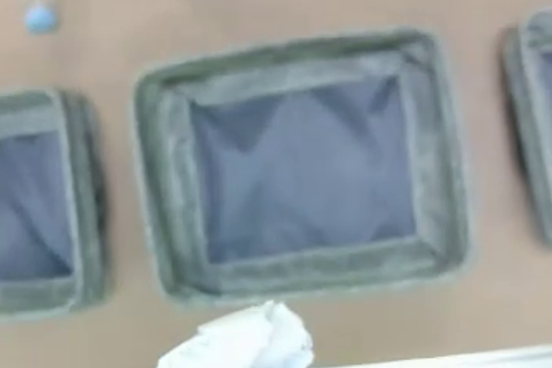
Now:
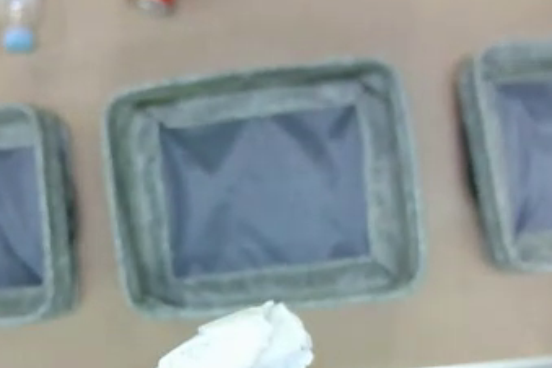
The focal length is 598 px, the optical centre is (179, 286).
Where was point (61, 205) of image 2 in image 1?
[89, 191]
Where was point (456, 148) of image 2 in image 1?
[503, 121]
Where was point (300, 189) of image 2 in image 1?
[341, 167]
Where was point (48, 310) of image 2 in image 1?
[77, 301]
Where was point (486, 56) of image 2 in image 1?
[531, 22]
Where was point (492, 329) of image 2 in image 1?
[544, 312]
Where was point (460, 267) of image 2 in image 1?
[510, 247]
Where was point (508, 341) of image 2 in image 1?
out of view
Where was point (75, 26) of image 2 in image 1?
[98, 4]
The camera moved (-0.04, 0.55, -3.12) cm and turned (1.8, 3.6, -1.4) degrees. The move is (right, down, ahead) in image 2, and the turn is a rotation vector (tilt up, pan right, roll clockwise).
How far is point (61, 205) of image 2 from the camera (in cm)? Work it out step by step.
In image 1: (89, 191)
Lens distortion: small
With the camera's turn undone = (89, 191) rotated by (-1.8, -3.6, 1.4) degrees = (53, 207)
Disparity in x = 53 − 61 = -8 px, too small to triangulate
Estimated depth ≈ 60.7 cm
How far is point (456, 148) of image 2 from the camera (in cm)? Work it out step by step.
In image 1: (503, 121)
Lens distortion: too large to triangulate
Estimated depth ≈ 56.5 cm
